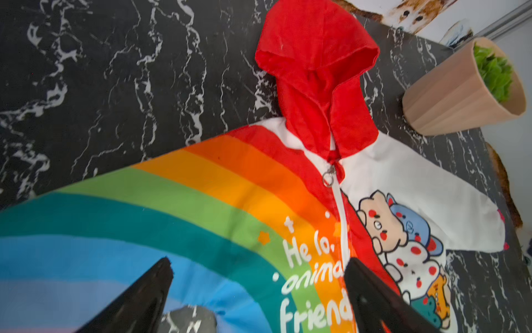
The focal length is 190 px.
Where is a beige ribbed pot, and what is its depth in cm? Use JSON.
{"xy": [449, 103], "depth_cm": 31.1}
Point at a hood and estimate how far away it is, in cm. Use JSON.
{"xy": [316, 50], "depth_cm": 30.1}
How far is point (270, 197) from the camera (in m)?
0.243
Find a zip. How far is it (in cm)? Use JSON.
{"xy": [329, 178], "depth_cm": 28.1}
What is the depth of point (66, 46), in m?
0.221
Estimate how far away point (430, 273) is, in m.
0.274
